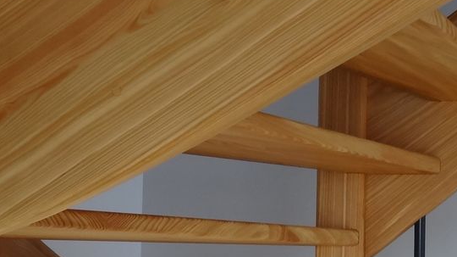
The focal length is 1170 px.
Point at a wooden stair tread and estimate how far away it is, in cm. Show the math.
Pixel: (174, 230)
Edges: (6, 232), (357, 237)
Span in the image = √((357 − 6)² + (237 − 232)²) = 351 px
True span ≈ 70.7 cm
Depth = focal length × true span / span in the image = 1170 × 70.7 / 351 = 235.7 cm
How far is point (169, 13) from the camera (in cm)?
193.2
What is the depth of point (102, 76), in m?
1.965
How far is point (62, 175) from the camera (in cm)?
198.0
